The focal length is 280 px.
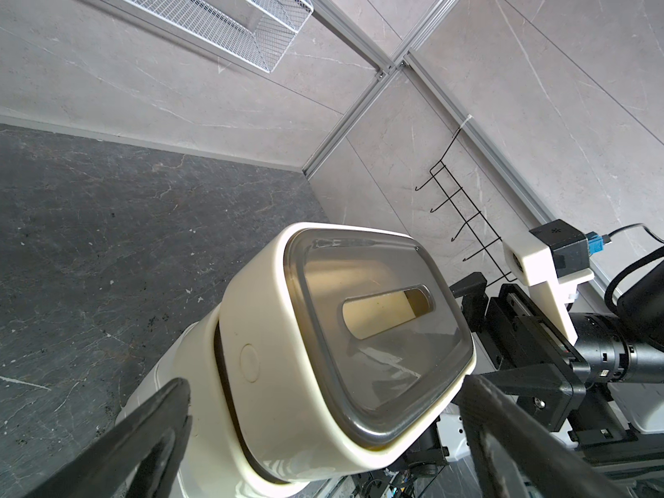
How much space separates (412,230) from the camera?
829 mm

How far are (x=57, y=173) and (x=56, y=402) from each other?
1.109ft

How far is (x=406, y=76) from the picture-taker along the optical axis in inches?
31.43

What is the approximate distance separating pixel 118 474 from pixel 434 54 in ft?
3.031

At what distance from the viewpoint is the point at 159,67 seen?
51.3cm

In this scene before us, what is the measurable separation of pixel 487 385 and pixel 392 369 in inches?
2.57

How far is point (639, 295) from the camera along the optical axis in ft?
0.728

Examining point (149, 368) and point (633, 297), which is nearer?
point (633, 297)

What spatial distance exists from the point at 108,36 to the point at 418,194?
746 mm

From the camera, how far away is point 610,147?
56.2cm

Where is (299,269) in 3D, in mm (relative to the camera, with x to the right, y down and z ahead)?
(-16, 9, 136)

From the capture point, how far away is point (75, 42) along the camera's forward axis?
1.393 feet

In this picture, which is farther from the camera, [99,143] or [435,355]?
[99,143]

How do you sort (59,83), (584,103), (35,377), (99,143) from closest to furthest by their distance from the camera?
1. (35,377)
2. (59,83)
3. (99,143)
4. (584,103)

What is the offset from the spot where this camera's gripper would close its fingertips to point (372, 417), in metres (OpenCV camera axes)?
(0.019, 0.020, 0.024)

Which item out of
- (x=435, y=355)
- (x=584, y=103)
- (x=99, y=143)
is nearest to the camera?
(x=435, y=355)

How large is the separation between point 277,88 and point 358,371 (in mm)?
717

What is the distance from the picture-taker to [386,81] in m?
0.828

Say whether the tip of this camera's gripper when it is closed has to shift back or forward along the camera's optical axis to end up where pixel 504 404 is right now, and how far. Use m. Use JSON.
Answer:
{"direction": "back", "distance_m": 0.017}

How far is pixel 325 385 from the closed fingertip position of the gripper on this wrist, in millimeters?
19

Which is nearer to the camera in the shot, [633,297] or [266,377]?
[266,377]

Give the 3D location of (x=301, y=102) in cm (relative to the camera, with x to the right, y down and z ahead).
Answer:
(-8.4, -38.4, 76.2)

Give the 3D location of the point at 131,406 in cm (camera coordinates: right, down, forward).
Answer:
(-21.2, 15.5, 29.6)

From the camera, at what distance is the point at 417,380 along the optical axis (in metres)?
0.154

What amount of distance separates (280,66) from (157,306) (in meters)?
0.550

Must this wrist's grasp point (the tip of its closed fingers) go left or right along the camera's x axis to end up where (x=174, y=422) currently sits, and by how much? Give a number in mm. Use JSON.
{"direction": "left", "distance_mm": 47}

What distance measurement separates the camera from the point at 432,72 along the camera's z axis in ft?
2.417
